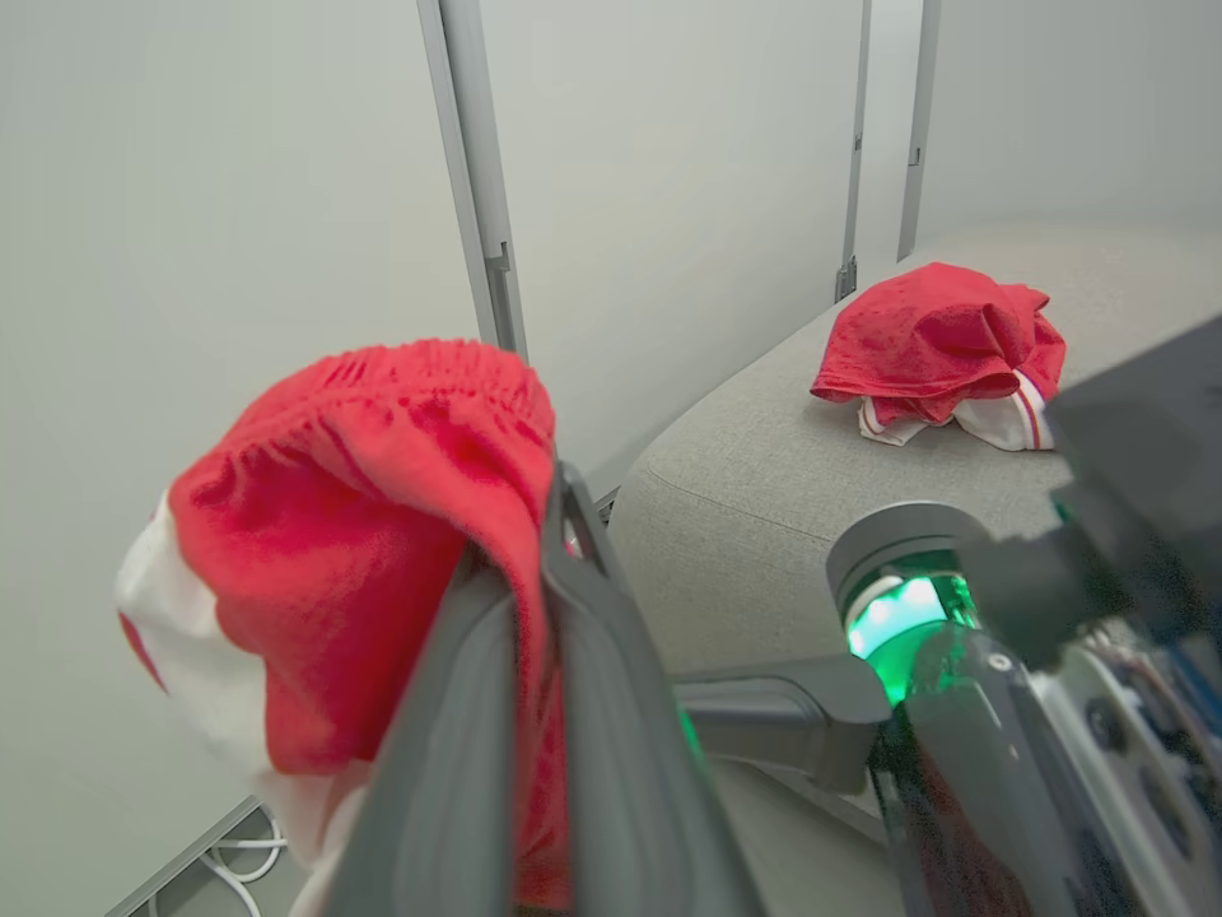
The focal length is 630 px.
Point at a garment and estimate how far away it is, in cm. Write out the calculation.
Pixel: (945, 348)
Endpoints: (931, 425), (951, 265)
Size in pixels = sqrt((951 - 931)^2 + (425 - 265)^2) = 161 px
True size ≈ 11.7 cm
Distance = focal length * true size / size in pixels = 630 * 11.7 / 161 = 45.8 cm
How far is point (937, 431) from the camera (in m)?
0.477
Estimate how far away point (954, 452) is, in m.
0.455
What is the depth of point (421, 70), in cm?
57.6
